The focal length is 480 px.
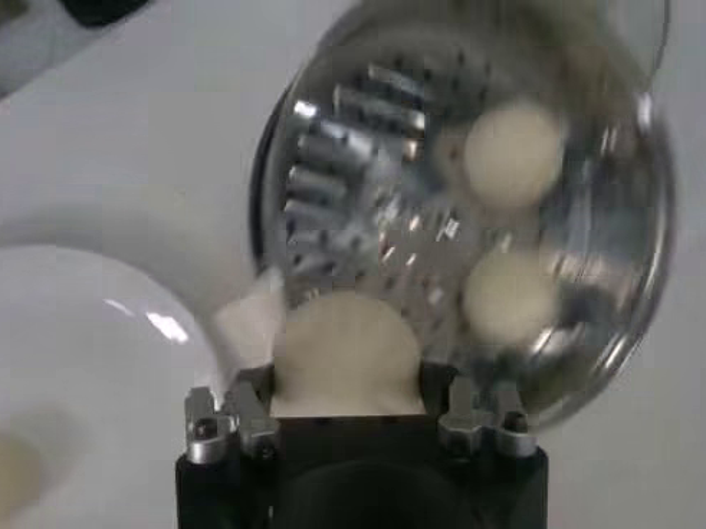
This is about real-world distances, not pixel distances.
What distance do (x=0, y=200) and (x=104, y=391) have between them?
194 millimetres

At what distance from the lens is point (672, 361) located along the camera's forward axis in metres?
0.658

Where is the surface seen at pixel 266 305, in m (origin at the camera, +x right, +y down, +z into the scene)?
(-0.052, 0.025, 0.283)

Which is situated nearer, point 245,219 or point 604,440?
point 245,219

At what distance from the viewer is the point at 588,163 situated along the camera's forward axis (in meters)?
0.396

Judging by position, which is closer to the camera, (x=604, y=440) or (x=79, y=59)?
(x=79, y=59)

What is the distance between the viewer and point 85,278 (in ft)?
1.348

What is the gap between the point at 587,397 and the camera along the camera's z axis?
328mm

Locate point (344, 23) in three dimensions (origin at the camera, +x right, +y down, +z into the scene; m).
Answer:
(-0.005, -0.138, 0.273)

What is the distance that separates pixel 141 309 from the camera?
42.8 cm

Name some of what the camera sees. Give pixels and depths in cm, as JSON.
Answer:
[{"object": "steamer", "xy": [620, 331], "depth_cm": 34.4}]

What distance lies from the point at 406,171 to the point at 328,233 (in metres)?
0.077

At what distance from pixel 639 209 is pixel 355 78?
0.773 ft

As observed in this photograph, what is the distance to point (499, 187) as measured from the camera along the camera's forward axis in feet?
1.177

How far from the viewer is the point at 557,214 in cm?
40.8

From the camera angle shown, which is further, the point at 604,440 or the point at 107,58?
the point at 604,440

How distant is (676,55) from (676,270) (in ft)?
0.936

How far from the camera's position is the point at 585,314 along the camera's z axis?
0.381 m
